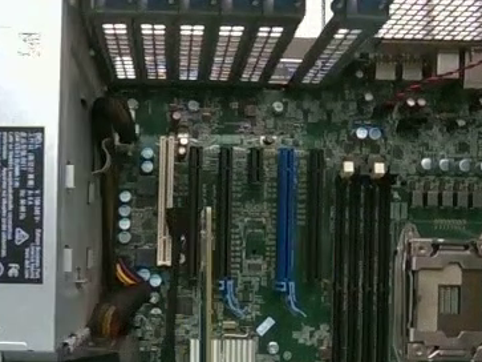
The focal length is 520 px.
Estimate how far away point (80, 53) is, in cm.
26.1
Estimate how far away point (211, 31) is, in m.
0.273
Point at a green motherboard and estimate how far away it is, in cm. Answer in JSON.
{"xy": [345, 180], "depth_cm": 35.7}
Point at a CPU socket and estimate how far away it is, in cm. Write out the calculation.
Position in the image: (449, 280)
Edge pixels: (450, 240), (450, 361)
Size in the image = 361 − 240 = 121 px
Actual size ≈ 8.3 cm
Distance = focal length × actual size / size in the image = 520 × 8.3 / 121 = 35.7 cm
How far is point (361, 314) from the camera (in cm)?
35.9
